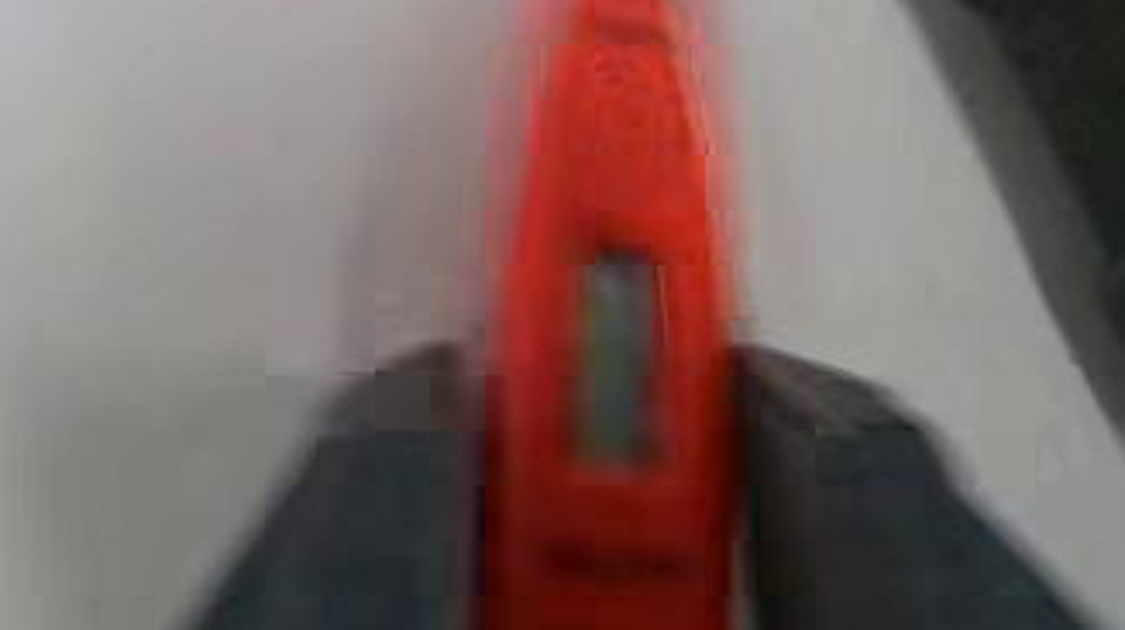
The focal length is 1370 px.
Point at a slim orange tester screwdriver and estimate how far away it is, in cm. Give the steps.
Location: (603, 497)
Opposite edges: (485, 407), (732, 419)
Size in pixels = sqrt((732 - 485)^2 + (419 - 407)^2) = 247 px
True size: about 1.7 cm
Depth = focal length * true size / size in pixels = 1370 * 1.7 / 247 = 9.4 cm
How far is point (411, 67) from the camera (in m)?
0.11
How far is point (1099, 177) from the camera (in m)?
0.11
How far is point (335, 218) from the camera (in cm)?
10.8
